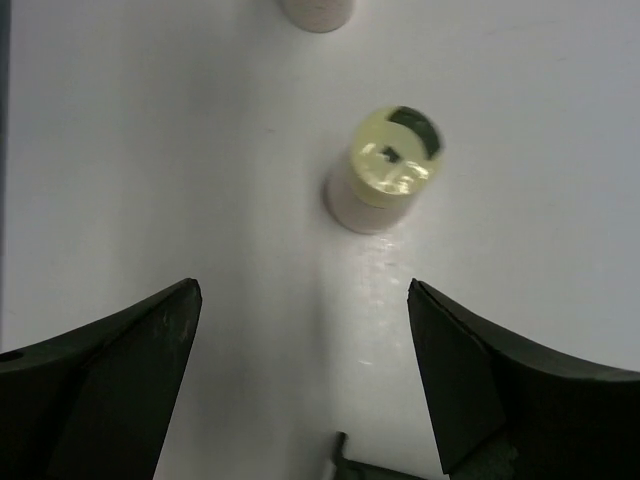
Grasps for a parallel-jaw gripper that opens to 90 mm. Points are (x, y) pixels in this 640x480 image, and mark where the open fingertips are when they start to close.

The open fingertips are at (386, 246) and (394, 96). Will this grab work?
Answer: Yes

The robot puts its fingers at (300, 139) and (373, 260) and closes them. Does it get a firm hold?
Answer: No

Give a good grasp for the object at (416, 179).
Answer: [[335, 136], [432, 202]]

